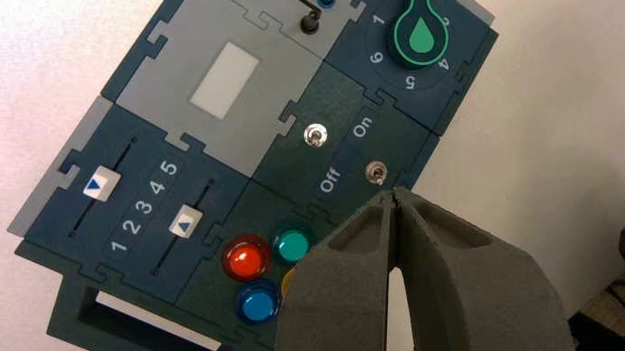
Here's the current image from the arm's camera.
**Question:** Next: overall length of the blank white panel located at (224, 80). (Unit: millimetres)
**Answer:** 48 mm

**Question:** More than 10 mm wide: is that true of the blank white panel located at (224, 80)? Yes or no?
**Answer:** yes

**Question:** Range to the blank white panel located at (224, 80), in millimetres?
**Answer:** 265 mm

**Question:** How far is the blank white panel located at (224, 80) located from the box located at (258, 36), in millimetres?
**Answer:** 38 mm

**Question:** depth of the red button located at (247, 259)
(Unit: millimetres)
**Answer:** 262 mm

